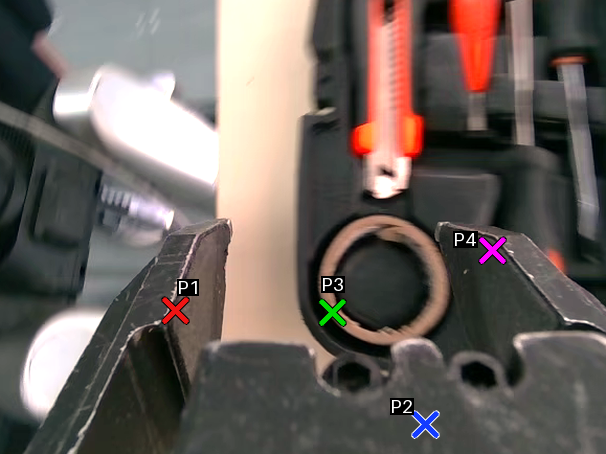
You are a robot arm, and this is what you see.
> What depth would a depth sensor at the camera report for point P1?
about 0.063 metres
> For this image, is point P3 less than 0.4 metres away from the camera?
yes
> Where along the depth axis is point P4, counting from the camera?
about 0.079 metres
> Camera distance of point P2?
about 0.045 metres
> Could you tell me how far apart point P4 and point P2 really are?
about 0.044 metres
